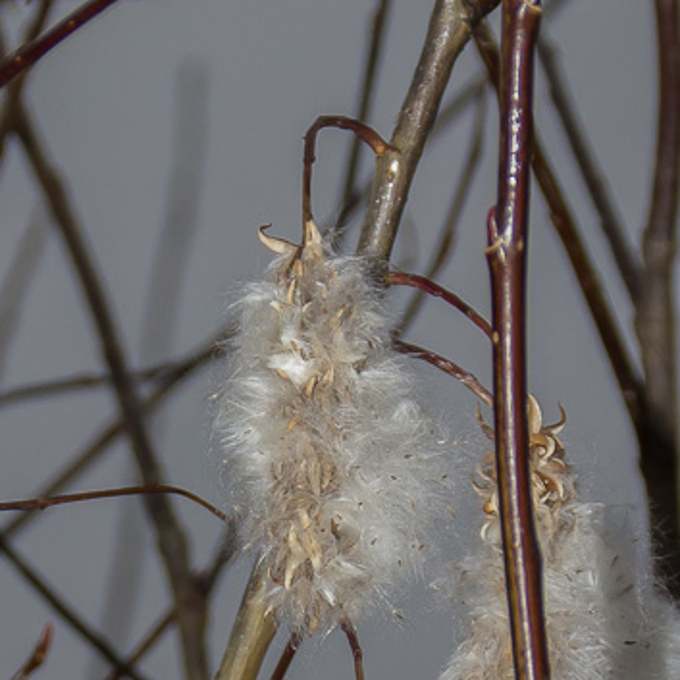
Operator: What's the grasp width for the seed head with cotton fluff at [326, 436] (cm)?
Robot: 2.3 cm
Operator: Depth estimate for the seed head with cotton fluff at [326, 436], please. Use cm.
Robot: Somewhere near 26.7 cm.
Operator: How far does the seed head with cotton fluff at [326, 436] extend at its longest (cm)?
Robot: Roughly 4.2 cm.
